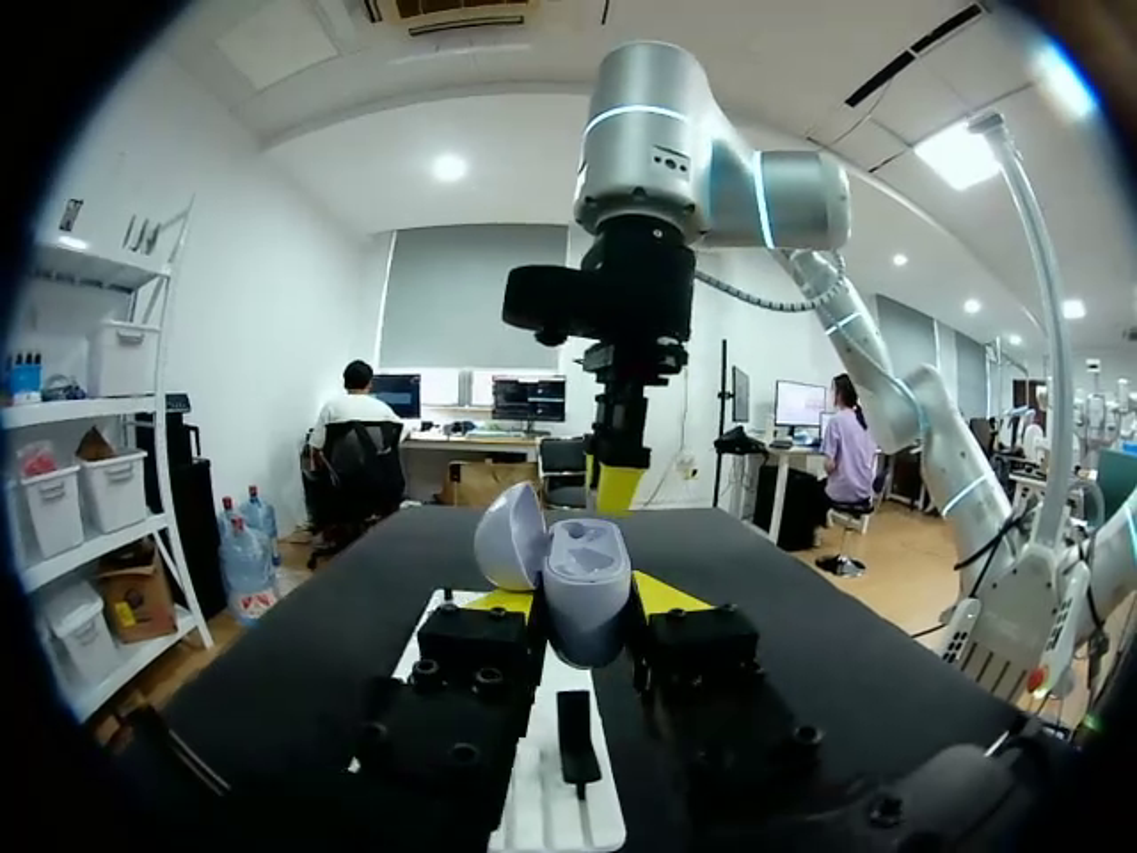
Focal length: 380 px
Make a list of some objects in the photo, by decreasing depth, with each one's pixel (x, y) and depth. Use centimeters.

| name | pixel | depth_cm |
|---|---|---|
| computer monitor | [528, 398] | 281.3 |
| computer monitor | [402, 393] | 265.4 |
| computer monitor | [796, 404] | 260.7 |
| computer monitor | [739, 381] | 229.1 |
| white desk | [784, 457] | 228.0 |
| black office chair | [562, 477] | 185.5 |
| cardboard box | [468, 484] | 157.9 |
| black office chair | [361, 482] | 156.8 |

